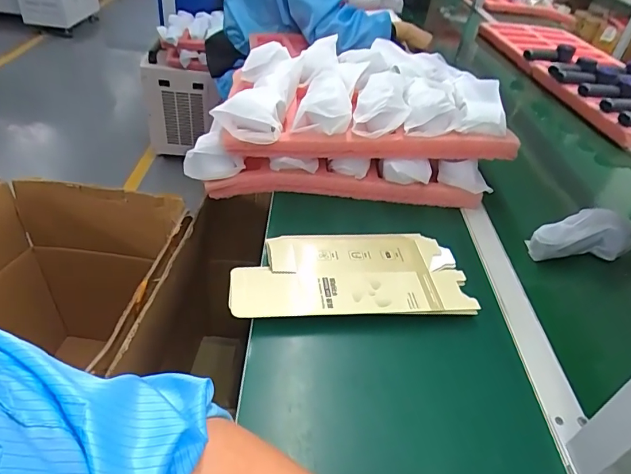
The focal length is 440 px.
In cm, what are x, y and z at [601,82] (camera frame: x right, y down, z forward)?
(70.5, -38.0, 108.0)

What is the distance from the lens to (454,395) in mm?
469

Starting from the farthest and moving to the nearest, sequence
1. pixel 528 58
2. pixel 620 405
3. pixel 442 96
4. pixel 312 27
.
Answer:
pixel 528 58, pixel 312 27, pixel 442 96, pixel 620 405

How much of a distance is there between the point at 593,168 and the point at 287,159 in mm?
745

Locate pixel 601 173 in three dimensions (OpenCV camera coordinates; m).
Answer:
(0.627, -0.139, 0.961)

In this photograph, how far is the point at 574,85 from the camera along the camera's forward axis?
43.05 inches

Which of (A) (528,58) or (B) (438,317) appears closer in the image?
(B) (438,317)

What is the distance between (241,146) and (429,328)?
343 millimetres

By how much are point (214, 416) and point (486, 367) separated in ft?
1.006

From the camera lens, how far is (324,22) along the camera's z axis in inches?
41.47

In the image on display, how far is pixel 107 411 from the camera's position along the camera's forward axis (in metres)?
0.245

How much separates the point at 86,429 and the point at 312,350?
0.268m

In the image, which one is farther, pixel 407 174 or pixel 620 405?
pixel 407 174

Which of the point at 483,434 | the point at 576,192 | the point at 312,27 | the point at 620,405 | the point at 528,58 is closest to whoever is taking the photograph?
the point at 620,405

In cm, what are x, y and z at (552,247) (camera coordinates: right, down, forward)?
(32.4, 1.5, 59.8)

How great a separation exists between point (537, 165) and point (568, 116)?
0.453 ft

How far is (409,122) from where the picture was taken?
2.011ft

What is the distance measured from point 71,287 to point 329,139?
863mm

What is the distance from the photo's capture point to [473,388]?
1.559 feet

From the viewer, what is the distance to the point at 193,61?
1.724m

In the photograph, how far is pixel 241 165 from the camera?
648 millimetres

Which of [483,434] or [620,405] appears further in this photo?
[483,434]

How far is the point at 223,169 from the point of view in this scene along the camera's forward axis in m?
0.642
